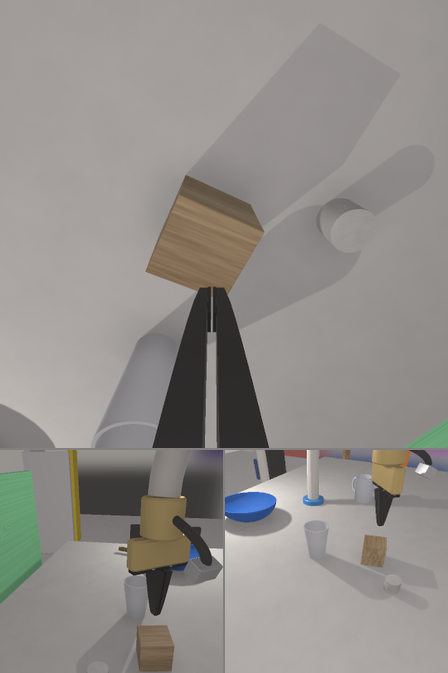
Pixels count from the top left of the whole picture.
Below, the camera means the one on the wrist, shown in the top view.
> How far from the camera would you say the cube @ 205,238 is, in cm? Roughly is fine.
17cm
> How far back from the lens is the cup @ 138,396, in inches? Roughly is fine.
8in
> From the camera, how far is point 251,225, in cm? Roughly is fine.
18cm
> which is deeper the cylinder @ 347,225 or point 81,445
point 81,445
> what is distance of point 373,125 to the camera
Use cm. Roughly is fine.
21cm
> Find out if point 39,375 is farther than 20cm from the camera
yes
